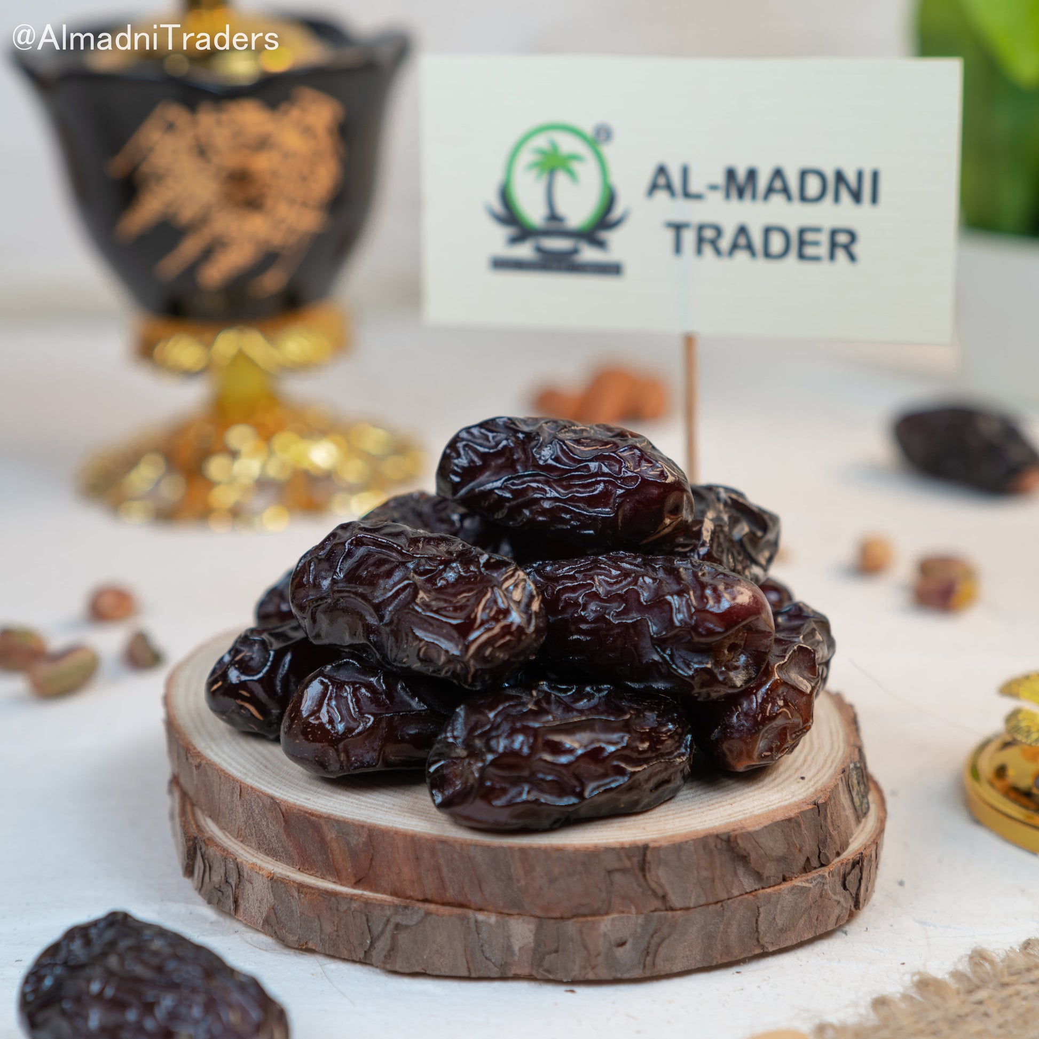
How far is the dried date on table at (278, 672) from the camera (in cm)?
42.6
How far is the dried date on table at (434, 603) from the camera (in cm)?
40.5
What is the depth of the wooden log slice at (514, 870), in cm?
40.3
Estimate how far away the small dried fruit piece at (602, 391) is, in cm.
69.6
